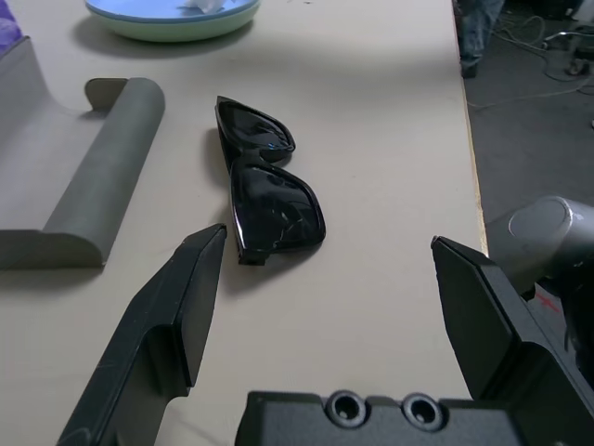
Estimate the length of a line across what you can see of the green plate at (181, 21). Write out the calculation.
Actual size ≈ 15.1 cm
Endpoints: (101, 21), (251, 21)
Size in the image = 251 − 101 = 150 px
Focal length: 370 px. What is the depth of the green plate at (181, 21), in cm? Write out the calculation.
Distance = focal length × actual size / size in the image = 370 × 15.1 / 150 = 37.2 cm
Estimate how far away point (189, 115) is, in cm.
28.8
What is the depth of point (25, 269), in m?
0.185
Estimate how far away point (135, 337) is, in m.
0.075
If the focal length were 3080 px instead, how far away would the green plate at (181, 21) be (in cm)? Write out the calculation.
Distance = focal length × actual size / size in the image = 3080 × 15.1 / 150 = 310.1 cm
